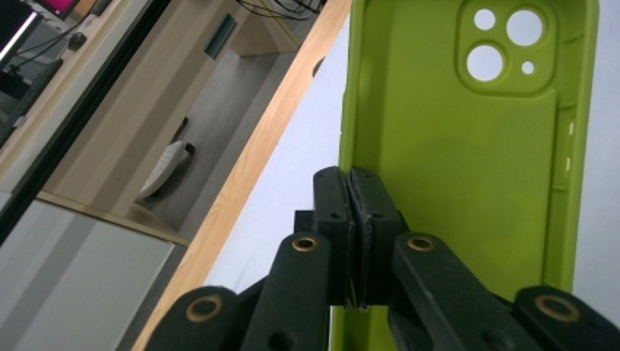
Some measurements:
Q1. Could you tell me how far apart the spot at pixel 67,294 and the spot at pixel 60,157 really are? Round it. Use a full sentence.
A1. The 3D distance between the spot at pixel 67,294 and the spot at pixel 60,157 comes to 25 inches.

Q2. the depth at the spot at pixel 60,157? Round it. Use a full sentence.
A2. The camera is separated from the spot at pixel 60,157 by 33 inches.

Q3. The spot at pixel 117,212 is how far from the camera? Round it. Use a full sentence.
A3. Relative to the camera, the spot at pixel 117,212 sits at a depth of 50 inches.

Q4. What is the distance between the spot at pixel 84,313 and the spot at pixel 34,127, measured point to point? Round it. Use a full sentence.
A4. The vector from the spot at pixel 84,313 to the spot at pixel 34,127 has a length of 28 inches.

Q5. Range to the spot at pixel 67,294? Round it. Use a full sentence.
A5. The estimated depth of the spot at pixel 67,294 from the camera is 46 inches.

